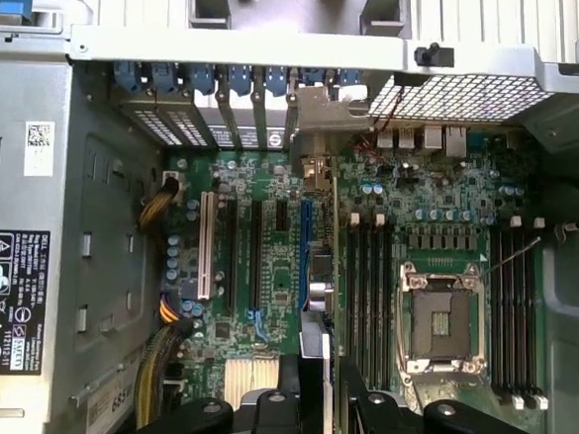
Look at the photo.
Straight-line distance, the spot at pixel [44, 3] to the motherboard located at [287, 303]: 0.26 m.
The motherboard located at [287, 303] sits 0.32 m from the camera.
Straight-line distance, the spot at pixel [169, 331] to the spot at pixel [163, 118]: 0.14 m.
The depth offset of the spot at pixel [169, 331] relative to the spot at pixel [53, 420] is 0.07 m.
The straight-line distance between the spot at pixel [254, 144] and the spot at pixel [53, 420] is 0.22 m.
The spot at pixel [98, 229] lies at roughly 0.22 m from the camera.
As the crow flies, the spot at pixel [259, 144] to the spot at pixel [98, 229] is 0.15 m.
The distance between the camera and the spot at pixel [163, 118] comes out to 0.25 m.
